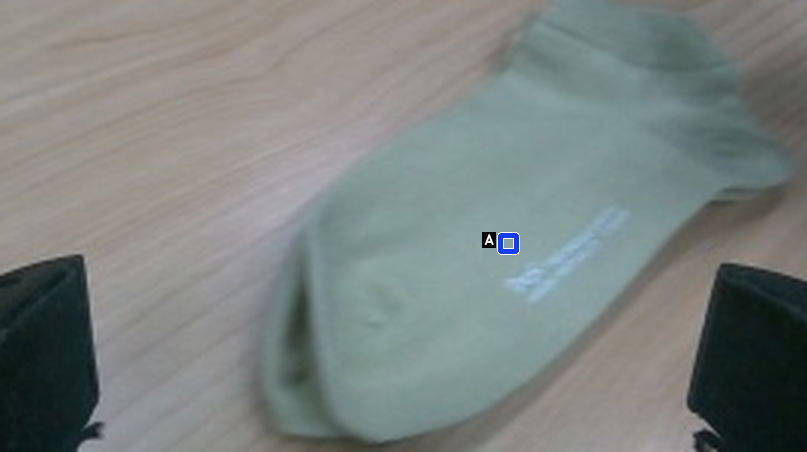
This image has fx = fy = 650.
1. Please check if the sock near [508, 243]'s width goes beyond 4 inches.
no
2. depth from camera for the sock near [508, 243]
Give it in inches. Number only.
7.6
